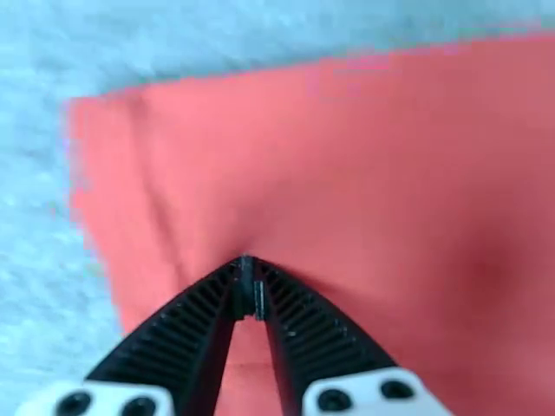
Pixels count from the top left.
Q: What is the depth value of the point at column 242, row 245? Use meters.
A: 0.127 meters
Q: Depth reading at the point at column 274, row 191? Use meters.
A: 0.123 meters
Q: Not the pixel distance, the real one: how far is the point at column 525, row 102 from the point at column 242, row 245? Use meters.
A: 0.097 meters
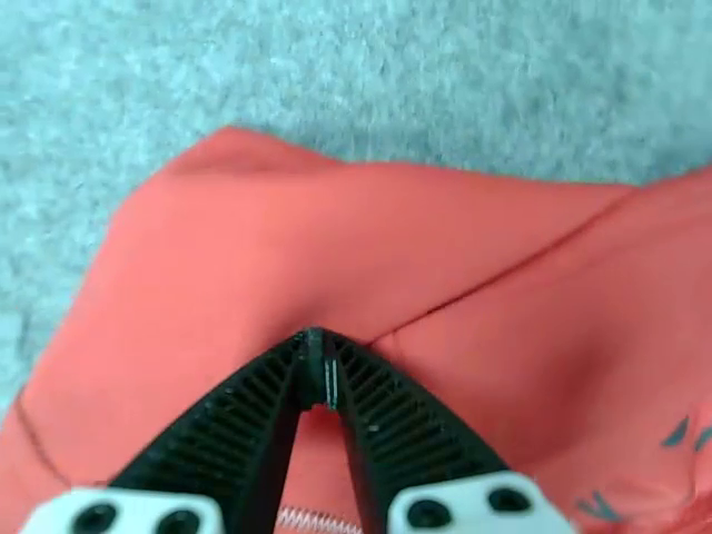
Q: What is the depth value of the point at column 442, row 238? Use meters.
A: 0.132 meters
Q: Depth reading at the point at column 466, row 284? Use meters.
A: 0.135 meters
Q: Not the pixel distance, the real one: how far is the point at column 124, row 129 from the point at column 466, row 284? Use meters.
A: 0.102 meters
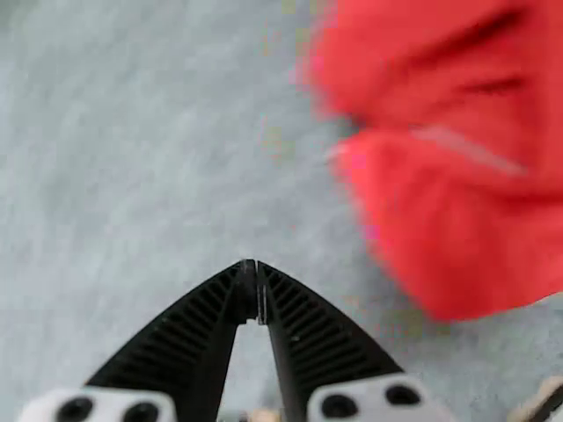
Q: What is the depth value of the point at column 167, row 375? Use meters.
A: 0.083 meters
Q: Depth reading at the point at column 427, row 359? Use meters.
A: 0.247 meters
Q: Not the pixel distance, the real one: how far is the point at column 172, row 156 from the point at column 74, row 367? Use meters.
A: 0.155 meters
